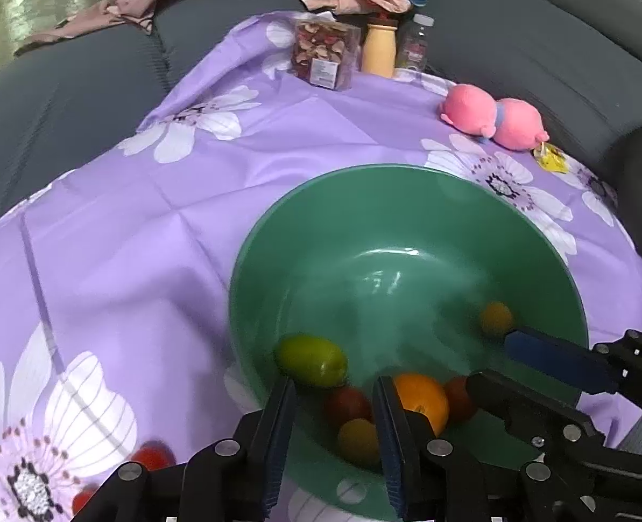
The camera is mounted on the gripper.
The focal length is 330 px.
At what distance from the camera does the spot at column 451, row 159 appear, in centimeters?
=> 36.5
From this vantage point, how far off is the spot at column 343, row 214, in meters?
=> 0.233
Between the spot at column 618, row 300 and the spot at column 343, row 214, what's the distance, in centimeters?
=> 34.3
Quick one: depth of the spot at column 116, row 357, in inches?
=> 7.1
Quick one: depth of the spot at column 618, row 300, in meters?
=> 0.273
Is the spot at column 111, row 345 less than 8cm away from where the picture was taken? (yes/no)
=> No.
